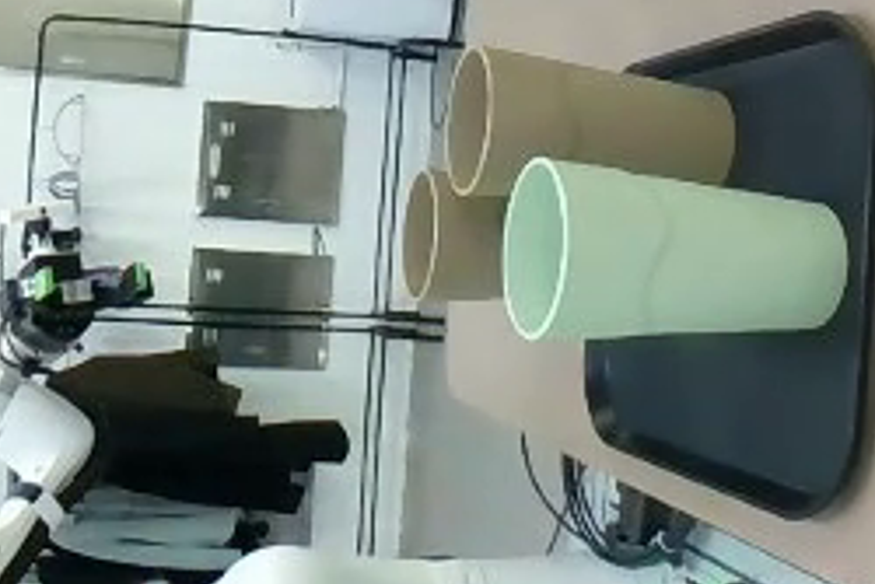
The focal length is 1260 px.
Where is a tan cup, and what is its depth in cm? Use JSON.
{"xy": [512, 106], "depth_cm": 68.0}
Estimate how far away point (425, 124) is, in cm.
471.0
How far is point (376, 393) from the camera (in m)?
4.703
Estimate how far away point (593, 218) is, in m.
0.564
